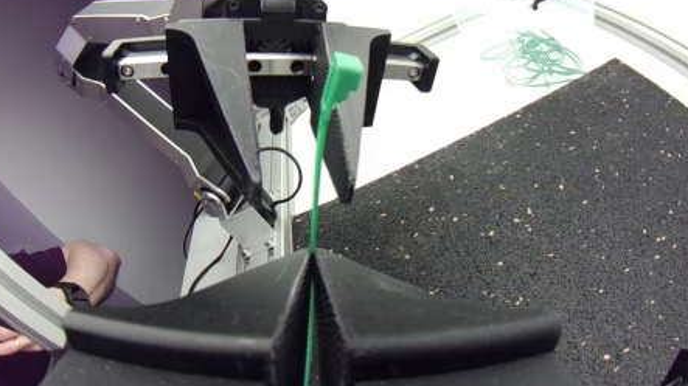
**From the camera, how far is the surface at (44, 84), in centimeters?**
108.6 centimeters.

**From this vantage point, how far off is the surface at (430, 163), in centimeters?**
47.4 centimeters.

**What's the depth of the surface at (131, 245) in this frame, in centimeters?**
135.9 centimeters.

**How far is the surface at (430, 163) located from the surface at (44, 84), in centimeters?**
161.7 centimeters.

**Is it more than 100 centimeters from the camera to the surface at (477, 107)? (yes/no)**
No.

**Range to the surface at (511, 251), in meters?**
0.333 meters.

